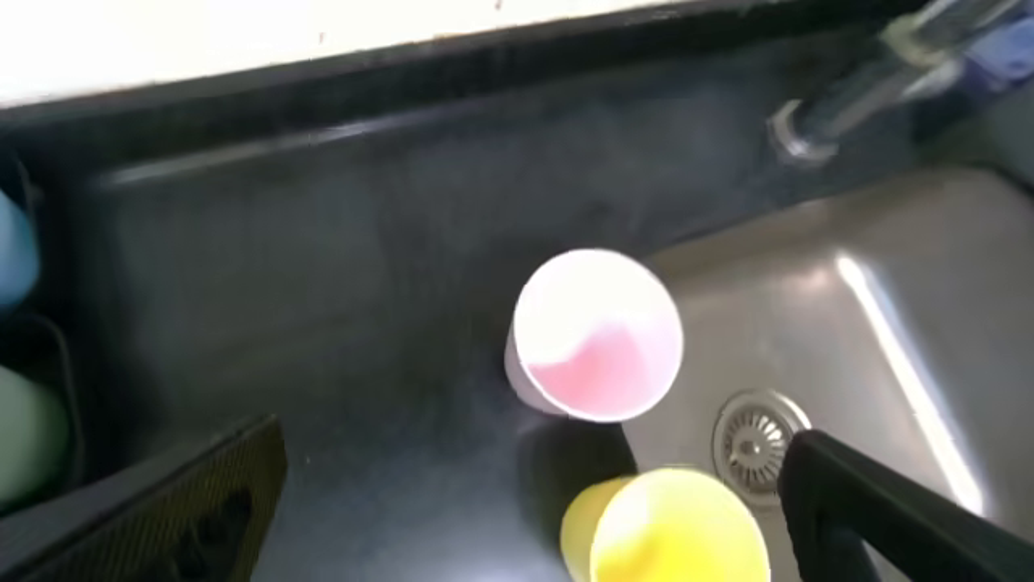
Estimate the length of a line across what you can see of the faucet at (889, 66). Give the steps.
True span ≈ 4.0 cm
Edges: (872, 42), (910, 93)
Apparent span = √((910 - 872)² + (93 - 42)²) = 64 px
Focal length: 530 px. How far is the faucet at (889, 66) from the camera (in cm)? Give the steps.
Depth = focal length × true span / apparent span = 530 × 4.0 / 64 = 33.1 cm
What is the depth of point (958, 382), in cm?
37.3
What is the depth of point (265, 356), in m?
0.281
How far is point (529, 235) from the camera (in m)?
0.341
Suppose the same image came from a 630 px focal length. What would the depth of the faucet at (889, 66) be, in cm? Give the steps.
Depth = focal length × true span / apparent span = 630 × 4.0 / 64 = 39.4 cm
